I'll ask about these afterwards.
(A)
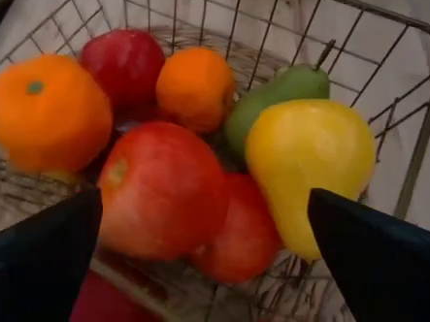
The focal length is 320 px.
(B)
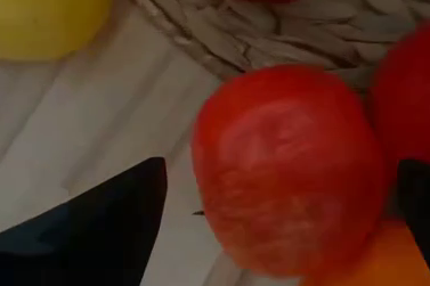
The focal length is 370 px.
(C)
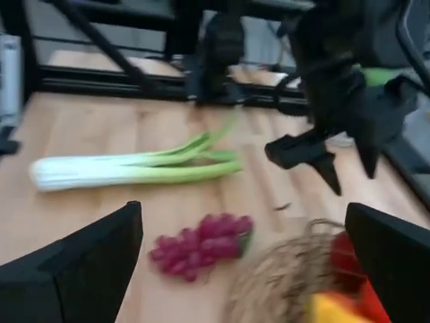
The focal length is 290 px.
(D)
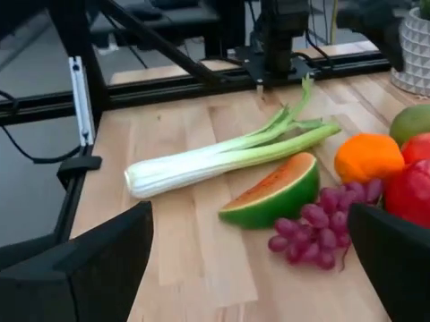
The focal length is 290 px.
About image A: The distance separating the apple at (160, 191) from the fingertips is 48 mm.
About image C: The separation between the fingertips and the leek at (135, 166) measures 352 mm.
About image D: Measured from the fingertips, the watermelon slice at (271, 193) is 207 mm away.
